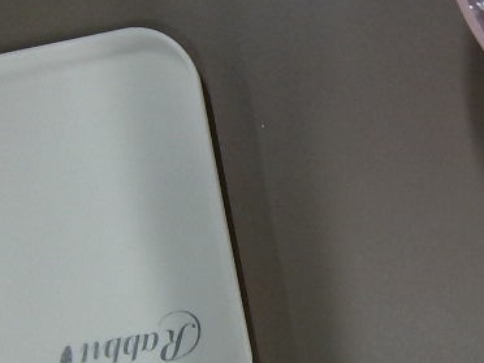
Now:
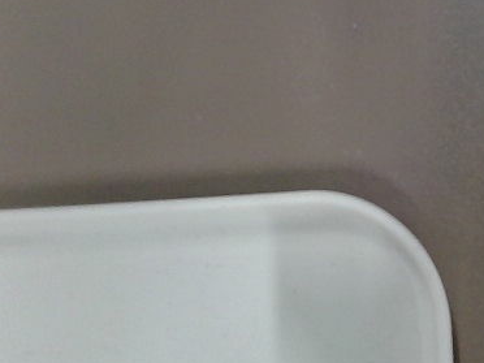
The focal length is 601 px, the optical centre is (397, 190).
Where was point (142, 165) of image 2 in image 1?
[16, 40]
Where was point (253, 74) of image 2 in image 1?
out of view
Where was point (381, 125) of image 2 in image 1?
[139, 1]
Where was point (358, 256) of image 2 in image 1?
[137, 67]
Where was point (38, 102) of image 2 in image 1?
out of view
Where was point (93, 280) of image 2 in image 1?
out of view
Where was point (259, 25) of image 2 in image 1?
out of view
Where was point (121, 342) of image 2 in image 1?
[21, 132]
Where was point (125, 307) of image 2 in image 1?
[20, 114]
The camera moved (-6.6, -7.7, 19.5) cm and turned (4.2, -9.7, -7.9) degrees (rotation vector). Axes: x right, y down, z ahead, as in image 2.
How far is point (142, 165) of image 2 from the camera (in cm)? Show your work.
Same point in image 1: (16, 40)
Lens distortion: small
Corrected for the turn = (16, 40) rotated by (-4.2, 9.7, 7.9) degrees = (169, 57)
Parallax in y = 57 - 165 = -108 px
Pixels from centre = 57 - 190 = -133 px
Depth = (focal length × move down - pixels from centre × move ahead) / parallax = (601 × (-7.7) - (-133) × 19.5) / (-108) = (-4627.7 - (-2593.5)) / (-108) = -2034.2 / (-108) = 18.8 cm
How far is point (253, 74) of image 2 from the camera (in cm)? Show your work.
Same point in image 1: out of view, so can't triangulate
Estimated depth ≈ 17.5 cm
